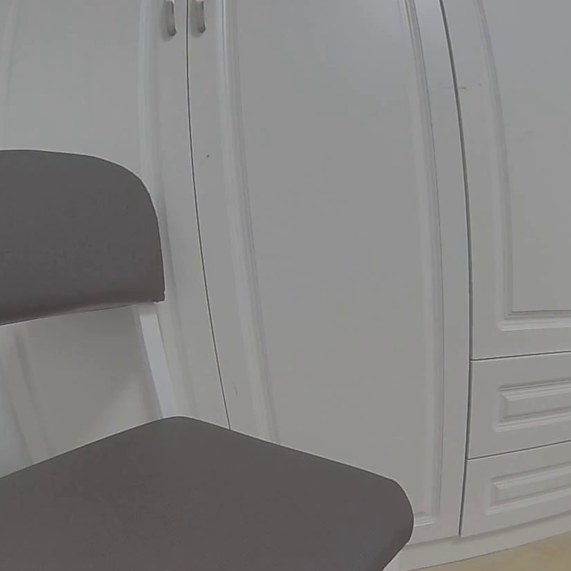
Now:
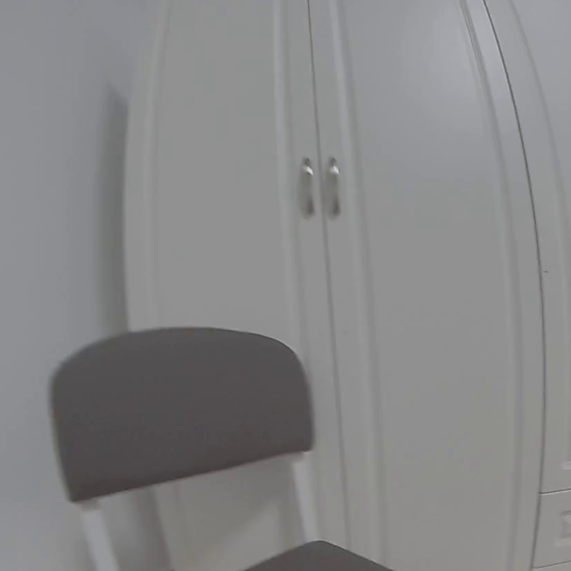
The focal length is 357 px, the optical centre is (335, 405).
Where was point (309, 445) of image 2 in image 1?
[160, 293]
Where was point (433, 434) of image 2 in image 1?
[324, 277]
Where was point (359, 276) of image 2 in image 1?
[225, 92]
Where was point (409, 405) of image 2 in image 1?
[291, 239]
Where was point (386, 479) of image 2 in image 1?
[268, 338]
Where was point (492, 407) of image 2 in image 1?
[400, 243]
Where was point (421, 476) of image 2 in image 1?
[313, 334]
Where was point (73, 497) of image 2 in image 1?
out of view
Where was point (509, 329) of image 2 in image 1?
[417, 149]
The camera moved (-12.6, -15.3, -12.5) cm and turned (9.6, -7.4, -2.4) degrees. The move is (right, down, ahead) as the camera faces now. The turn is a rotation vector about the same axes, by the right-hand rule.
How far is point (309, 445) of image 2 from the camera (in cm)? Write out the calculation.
In image 1: (160, 293)
Lens distortion: too large to triangulate
Depth ≈ 59.9 cm
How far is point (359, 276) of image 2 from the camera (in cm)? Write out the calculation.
In image 1: (225, 92)
Lens distortion: too large to triangulate
Depth ≈ 60.7 cm
